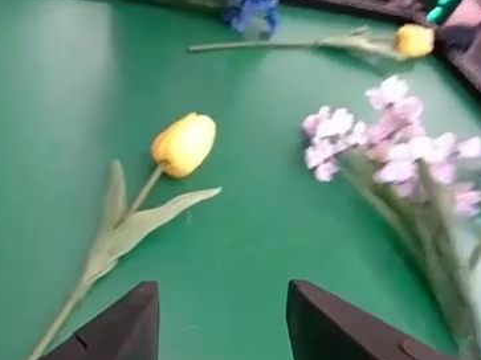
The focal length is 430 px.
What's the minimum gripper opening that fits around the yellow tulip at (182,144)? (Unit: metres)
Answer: 0.032 m
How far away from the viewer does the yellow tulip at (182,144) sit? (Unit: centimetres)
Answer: 28.2 cm
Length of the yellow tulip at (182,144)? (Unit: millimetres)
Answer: 50 mm
